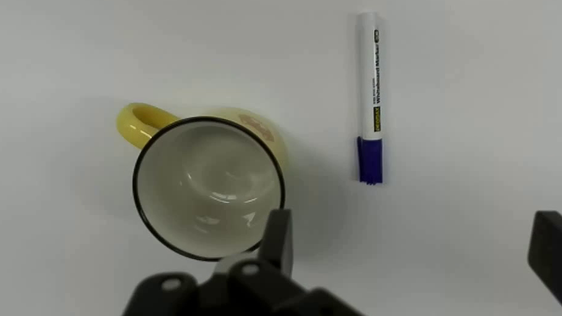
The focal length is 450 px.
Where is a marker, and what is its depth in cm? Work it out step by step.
Pixel: (369, 139)
Edges: (369, 12), (369, 184)
Apparent size = 184 - 12 = 172 px
Actual size: about 13.1 cm
Depth = focal length * actual size / apparent size = 450 * 13.1 / 172 = 34.3 cm
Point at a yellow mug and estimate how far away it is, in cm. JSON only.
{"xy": [213, 156], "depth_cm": 35.5}
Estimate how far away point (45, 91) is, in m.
0.35
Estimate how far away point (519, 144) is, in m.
0.37
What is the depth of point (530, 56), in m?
0.35
